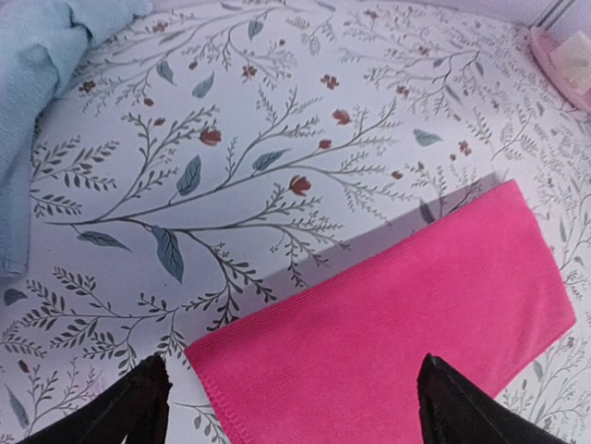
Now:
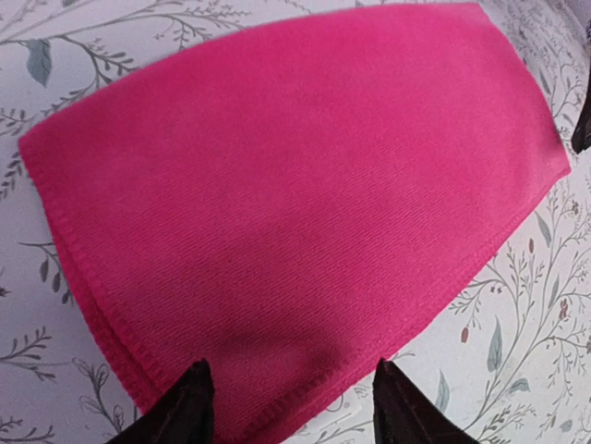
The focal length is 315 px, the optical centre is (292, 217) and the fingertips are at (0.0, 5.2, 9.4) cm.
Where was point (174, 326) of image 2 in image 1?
out of view
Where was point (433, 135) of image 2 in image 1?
[462, 330]
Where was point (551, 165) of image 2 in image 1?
[554, 326]
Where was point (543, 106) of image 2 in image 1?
[554, 277]
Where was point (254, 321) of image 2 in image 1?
out of view
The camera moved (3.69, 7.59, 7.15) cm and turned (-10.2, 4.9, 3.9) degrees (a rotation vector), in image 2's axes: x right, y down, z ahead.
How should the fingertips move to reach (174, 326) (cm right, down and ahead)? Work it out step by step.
Same point in image 1: out of view, so can't triangulate
Depth: about 9.6 cm
Right of the camera: about -4.0 cm
Down from the camera: about 3.6 cm
From the fingertips = (right, down, depth) - fingertips = (-4.0, 3.6, 9.6) - (0.0, 5.2, 9.4) = (-4.0, -1.6, 0.2) cm
Is that point where the fingertips would close? maybe
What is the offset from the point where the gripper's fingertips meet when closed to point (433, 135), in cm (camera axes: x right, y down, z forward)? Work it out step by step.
Same point in image 1: (462, 330)
Lens distortion: too large to triangulate
Depth: about 14.2 cm
Right of the camera: about 7.0 cm
Down from the camera: about -4.1 cm
From the fingertips = (right, down, depth) - fingertips = (7.0, -4.1, 14.2) - (0.0, 5.2, 9.4) = (7.0, -9.3, 4.8) cm
Is that point where the fingertips would close? no
